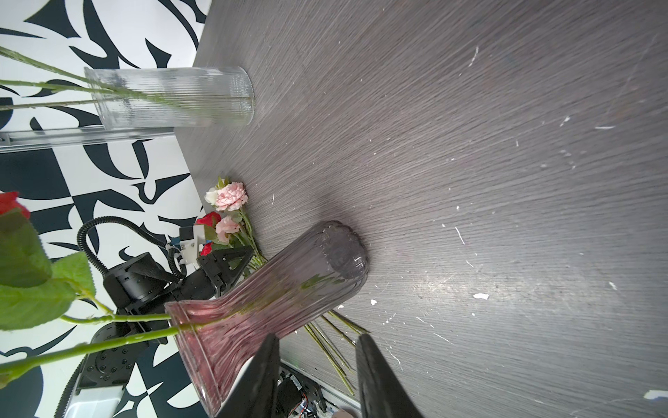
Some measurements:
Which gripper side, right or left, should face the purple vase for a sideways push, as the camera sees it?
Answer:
Left
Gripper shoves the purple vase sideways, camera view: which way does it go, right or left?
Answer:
Left
